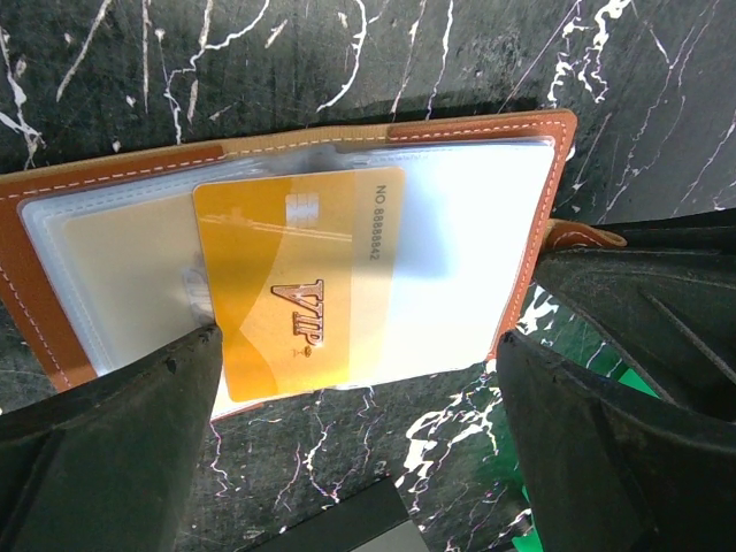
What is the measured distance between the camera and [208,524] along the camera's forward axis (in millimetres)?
227

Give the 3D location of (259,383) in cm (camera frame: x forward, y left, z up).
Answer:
(16.5, 3.6, -3.6)

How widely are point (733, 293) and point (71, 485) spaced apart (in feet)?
0.556

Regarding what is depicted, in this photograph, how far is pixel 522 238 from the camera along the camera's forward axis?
0.159 meters

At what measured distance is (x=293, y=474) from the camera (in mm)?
228

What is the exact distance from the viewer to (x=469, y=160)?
13.6 centimetres

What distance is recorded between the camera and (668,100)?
0.569 feet

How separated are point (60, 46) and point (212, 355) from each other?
8.4 centimetres

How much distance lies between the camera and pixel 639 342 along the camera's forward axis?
0.170m

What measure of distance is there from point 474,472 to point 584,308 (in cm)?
17.1

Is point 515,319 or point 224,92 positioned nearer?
point 224,92

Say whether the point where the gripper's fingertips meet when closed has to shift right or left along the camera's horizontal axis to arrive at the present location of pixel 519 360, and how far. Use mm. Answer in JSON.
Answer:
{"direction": "right", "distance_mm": 43}

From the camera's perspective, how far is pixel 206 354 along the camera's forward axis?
0.455 feet

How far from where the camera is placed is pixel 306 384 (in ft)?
0.565

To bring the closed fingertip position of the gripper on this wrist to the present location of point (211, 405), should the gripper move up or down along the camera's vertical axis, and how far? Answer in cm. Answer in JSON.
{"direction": "down", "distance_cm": 1.8}

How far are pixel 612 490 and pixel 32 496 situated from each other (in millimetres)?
88

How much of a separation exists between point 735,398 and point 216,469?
7.48 inches

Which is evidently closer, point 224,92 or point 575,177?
point 224,92

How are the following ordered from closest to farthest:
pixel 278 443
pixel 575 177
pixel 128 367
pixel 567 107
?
pixel 128 367
pixel 567 107
pixel 575 177
pixel 278 443

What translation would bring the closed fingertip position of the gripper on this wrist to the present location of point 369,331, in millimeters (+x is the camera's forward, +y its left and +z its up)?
(17, -4, 1)

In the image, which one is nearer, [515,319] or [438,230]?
[438,230]

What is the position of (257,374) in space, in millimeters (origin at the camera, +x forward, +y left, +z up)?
(162, 36, -32)

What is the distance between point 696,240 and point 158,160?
0.162 metres

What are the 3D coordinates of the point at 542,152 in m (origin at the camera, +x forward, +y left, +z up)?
(0.140, -0.049, 0.035)

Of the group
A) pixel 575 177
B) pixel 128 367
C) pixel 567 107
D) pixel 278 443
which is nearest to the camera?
pixel 128 367

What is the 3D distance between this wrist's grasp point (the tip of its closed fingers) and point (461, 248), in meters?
0.043

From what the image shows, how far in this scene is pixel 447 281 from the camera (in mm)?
162
